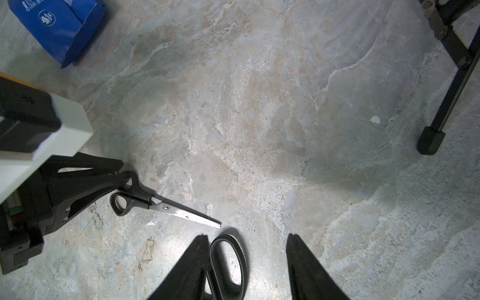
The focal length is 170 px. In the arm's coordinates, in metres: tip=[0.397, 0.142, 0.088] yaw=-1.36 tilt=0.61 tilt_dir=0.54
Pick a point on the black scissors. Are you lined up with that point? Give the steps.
Black scissors: pixel (132, 197)
Where the gripper would land if lowered vertically: (262, 208)
Offset right in the image: about -0.165 m
Offset up in the image: about 0.004 m
Image right, in the arm's axes = (cos(yaw), sin(yaw)) = (cos(-1.36), sin(-1.36)) = (0.209, -0.978)
Image up, in the arm's axes = (-sin(yaw), cos(yaw)) = (0.978, 0.209)
Move = offset right * image right + offset up * image up = -0.165 * (0.209, -0.978) + 0.004 * (0.978, 0.209) = (-0.031, 0.162) m
New position = tip + move = (0.397, 0.142) + (-0.031, 0.162) = (0.366, 0.304) m
Distance to move = sqrt((-0.031)^2 + 0.162^2) = 0.165 m
Lined up (within 0.02 m)? 0.165 >= 0.02, so no
